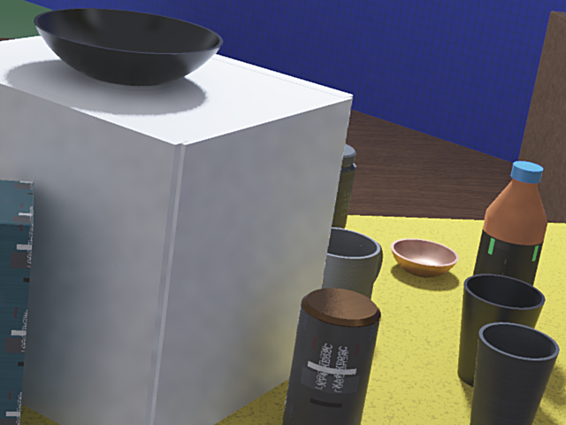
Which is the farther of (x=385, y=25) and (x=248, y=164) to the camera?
(x=385, y=25)

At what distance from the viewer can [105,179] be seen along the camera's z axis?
867 millimetres

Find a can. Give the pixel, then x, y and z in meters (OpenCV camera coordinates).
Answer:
(332, 359), at (0.039, 0.117, 0.937)

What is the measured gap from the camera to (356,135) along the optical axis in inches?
190.32

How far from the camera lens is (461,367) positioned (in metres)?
1.123

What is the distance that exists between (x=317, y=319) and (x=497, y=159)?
395.1 cm

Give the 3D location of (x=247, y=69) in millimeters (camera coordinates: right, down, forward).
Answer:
(-32, -129, 1060)

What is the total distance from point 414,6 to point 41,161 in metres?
4.161

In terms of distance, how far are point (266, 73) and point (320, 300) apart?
0.732 feet

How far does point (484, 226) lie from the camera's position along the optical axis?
1.210m

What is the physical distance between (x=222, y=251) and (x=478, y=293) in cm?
32.9

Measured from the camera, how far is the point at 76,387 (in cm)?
93.4

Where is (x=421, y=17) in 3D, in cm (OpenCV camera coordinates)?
(57.8, -81.4, 490.1)

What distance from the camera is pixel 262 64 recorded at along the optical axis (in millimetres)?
5469

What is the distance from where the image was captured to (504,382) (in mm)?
973

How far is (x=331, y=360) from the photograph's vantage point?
93.8 cm

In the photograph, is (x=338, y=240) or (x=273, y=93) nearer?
(x=273, y=93)

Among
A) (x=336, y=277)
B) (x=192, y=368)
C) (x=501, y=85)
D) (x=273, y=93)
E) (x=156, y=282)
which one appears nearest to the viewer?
(x=156, y=282)
